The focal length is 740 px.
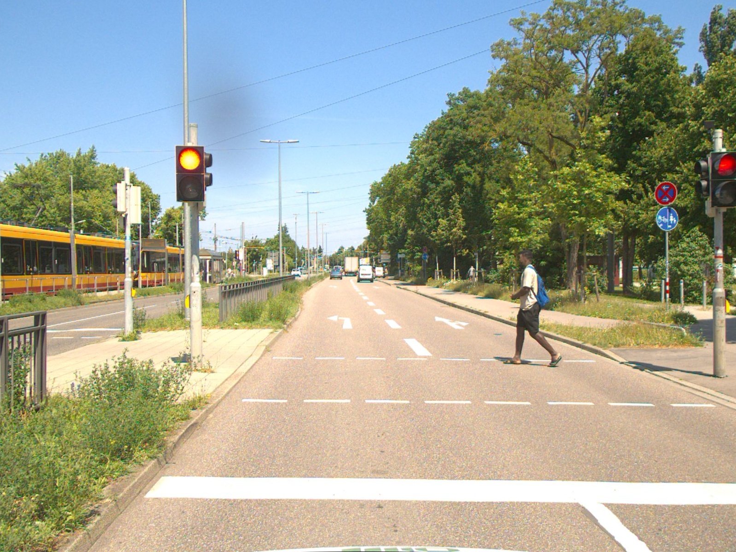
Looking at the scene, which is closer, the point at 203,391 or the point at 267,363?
the point at 203,391

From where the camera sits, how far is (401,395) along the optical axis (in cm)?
892

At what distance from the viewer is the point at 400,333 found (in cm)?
1741

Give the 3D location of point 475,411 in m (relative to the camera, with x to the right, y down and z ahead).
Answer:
(1.17, 1.39, 8.07)

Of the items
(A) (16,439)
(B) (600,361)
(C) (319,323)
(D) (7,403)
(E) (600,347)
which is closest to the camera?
(A) (16,439)

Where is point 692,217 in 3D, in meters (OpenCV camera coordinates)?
(13.99, -2.39, 32.18)

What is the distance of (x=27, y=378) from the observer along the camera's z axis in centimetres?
650

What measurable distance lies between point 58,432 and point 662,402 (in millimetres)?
6657

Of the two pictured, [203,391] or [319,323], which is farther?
[319,323]

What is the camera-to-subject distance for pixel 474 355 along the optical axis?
42.7 ft

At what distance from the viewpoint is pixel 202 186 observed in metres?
10.2

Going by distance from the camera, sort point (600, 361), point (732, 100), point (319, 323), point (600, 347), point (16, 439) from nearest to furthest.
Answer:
point (16, 439) < point (600, 361) < point (600, 347) < point (319, 323) < point (732, 100)

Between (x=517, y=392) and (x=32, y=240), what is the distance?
3086 centimetres

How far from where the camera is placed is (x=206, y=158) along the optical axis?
35.0 feet

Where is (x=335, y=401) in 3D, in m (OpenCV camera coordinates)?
(-0.37, 1.37, 8.49)

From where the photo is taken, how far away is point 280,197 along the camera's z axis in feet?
145

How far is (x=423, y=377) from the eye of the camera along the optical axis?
10.5 metres

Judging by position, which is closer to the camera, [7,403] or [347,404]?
[7,403]

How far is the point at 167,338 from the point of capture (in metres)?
15.1

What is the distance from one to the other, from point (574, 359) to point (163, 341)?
7.78 metres

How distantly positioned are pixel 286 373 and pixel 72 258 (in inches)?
1285

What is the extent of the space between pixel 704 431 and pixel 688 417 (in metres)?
0.71

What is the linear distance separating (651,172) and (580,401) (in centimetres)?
3189
